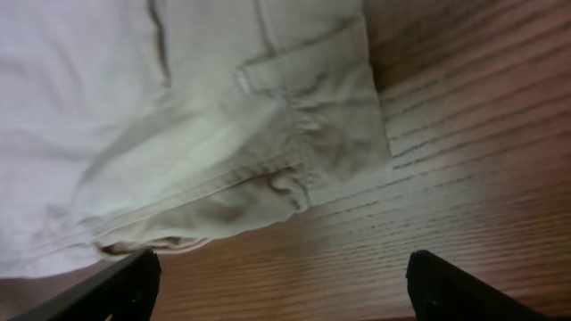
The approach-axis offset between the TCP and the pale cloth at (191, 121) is 8.1 centimetres.
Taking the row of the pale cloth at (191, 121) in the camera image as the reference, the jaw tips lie below it.
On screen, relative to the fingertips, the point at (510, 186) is higher.
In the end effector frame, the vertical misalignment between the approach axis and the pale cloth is 2.4 centimetres up.
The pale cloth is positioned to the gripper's left.
